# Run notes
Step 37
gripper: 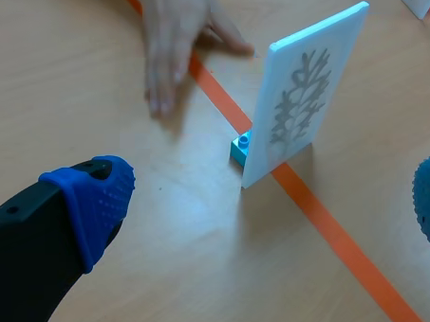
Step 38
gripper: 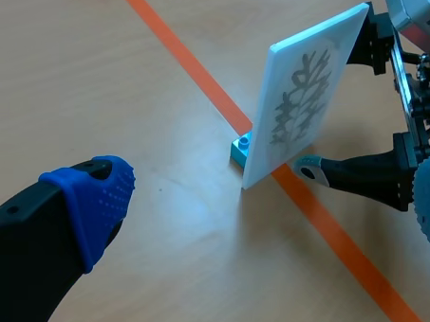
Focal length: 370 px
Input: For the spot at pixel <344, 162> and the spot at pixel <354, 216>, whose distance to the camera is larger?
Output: the spot at pixel <354, 216>
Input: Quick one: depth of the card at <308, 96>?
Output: 265 mm
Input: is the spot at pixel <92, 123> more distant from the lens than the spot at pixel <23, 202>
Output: yes
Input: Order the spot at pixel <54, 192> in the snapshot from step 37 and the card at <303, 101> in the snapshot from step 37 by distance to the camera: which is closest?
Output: the spot at pixel <54, 192> in the snapshot from step 37
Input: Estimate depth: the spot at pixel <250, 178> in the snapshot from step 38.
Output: 304 mm
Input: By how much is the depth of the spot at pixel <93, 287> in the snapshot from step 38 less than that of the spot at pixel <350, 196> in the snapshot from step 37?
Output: 46 mm
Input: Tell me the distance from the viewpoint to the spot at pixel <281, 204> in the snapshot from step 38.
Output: 313 mm
